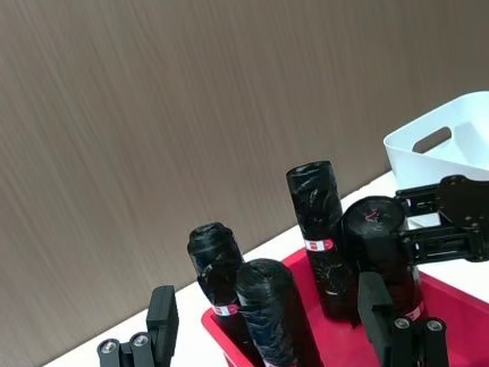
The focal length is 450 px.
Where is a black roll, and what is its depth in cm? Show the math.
Pixel: (271, 306)
Edges: (251, 335), (306, 317)
Apparent span = sqrt((306 - 251)**2 + (335 - 317)**2) = 58 px
Physical span ~ 4.0 cm
Depth = focal length * physical span / apparent span = 450 * 4.0 / 58 = 31.0 cm
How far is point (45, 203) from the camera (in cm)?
50.7
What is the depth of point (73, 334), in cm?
54.8
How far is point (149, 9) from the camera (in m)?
0.520
